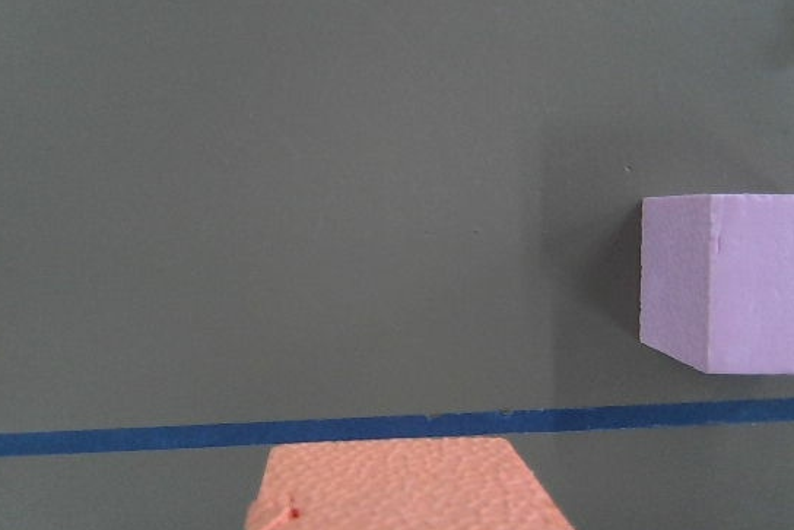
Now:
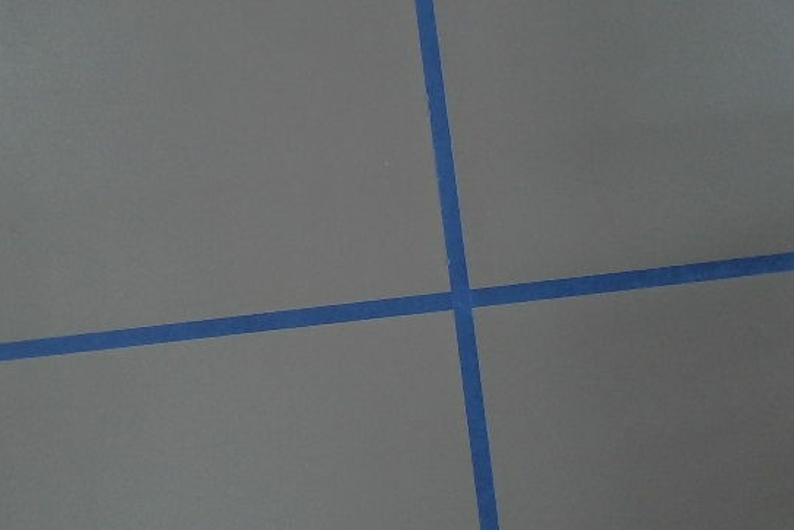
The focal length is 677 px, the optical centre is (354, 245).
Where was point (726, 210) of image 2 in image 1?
[218, 359]
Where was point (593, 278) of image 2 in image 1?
[54, 429]
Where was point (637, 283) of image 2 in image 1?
[104, 440]
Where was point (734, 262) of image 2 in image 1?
[222, 423]
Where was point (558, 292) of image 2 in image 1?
[12, 443]
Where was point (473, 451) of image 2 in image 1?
out of view
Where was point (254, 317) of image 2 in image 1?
out of view
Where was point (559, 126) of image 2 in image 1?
[26, 237]
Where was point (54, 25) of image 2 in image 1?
out of view
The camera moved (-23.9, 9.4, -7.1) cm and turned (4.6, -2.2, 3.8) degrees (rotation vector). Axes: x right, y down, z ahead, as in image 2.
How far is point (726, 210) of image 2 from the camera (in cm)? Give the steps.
In image 1: (218, 359)
Lens distortion: small
With the camera's turn undone = (218, 359) rotated by (-4.6, 2.2, -3.8) degrees = (252, 423)
Disparity in x = 252 - 726 = -474 px
Pixels from centre = 252 - 354 = -102 px
Depth = (focal length × move right - pixels from centre × move ahead) / disparity = (677 × (-23.9) - (-102) × (-7.1)) / (-474) = (-16180.3 - 724.2) / (-474) = -16904.5 / (-474) = 35.7 cm
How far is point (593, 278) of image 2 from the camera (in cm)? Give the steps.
In image 1: (54, 429)
Lens distortion: small
With the camera's turn undone = (54, 429) rotated by (-4.6, 2.2, -3.8) degrees = (92, 504)
Disparity in x = 92 - 593 = -501 px
Pixels from centre = 92 - 354 = -262 px
Depth = (focal length × move right - pixels from centre × move ahead) / disparity = (677 × (-23.9) - (-262) × (-7.1)) / (-501) = (-16180.3 - 1860.2) / (-501) = -18040.5 / (-501) = 36.0 cm
